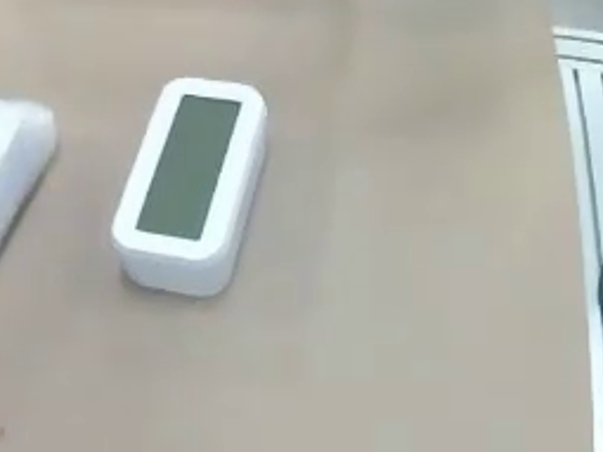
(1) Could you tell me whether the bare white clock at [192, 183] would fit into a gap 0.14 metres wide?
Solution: yes
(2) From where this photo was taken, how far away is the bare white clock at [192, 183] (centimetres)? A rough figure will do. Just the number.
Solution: 51
